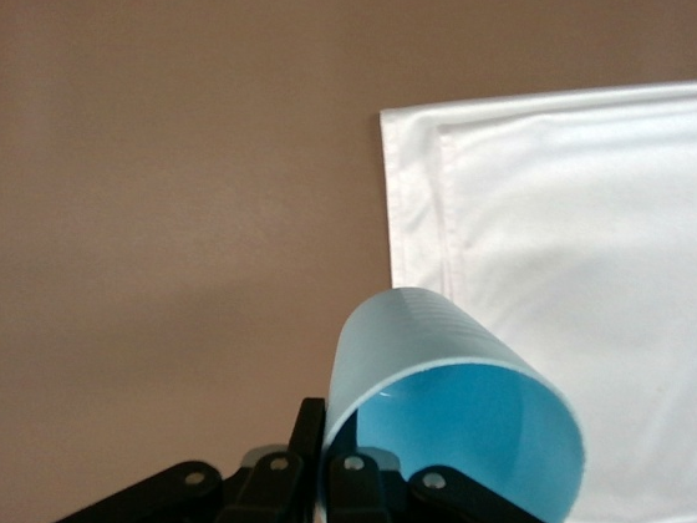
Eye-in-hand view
What's the camera's distance to the spot at pixel (388, 389)?
=> That's 0.226 m.
Next, the distance between the spot at pixel (351, 32) and the spot at pixel (428, 171).
=> roughly 0.126 m
Distance of the spot at pixel (5, 326) relative to the spot at pixel (295, 222)?
=> Estimated: 0.269 m.
Between the spot at pixel (388, 389) and the spot at pixel (93, 230), what's the distance?
=> Roughly 0.308 m in a straight line.
Tell me how far into the scene the spot at pixel (351, 32) sits, measured from the camera.
=> 0.382 m or so.
In this picture, how far from the camera is the spot at pixel (295, 222)?
=> Roughly 0.397 m.
